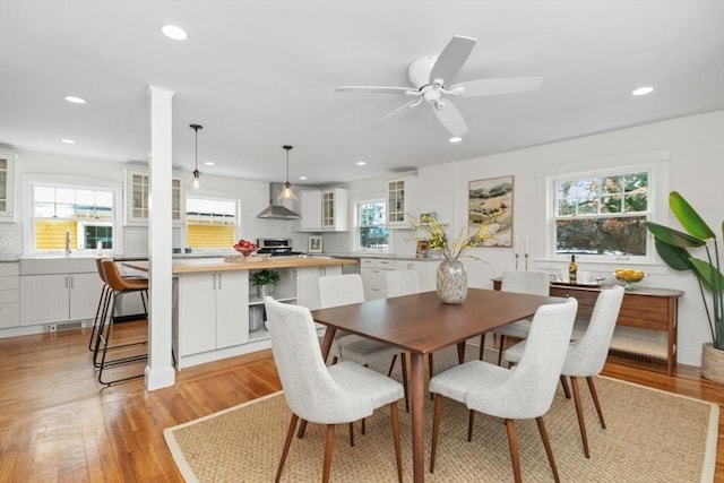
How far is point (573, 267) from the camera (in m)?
3.621
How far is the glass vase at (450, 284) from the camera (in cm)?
234.2
